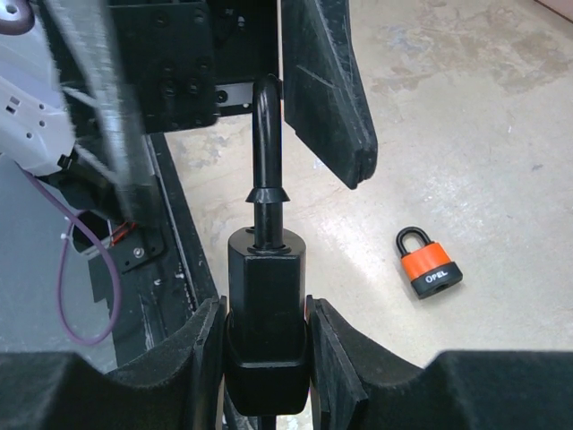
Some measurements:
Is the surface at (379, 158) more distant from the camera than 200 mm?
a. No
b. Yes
b.
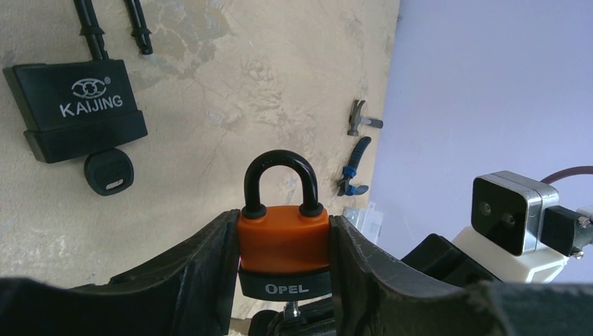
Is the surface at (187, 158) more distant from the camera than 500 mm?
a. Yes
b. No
b.
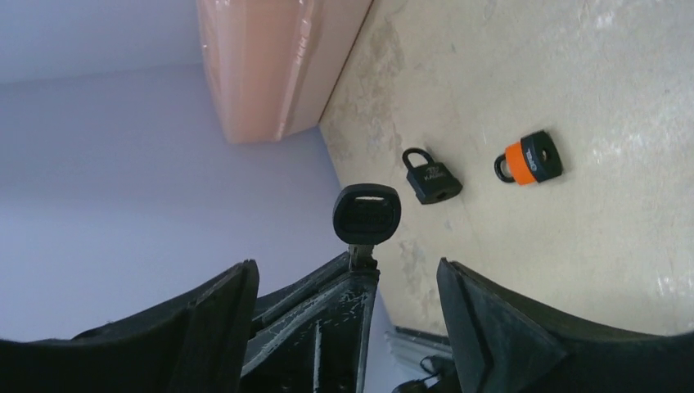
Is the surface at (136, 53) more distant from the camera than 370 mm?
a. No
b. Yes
b.
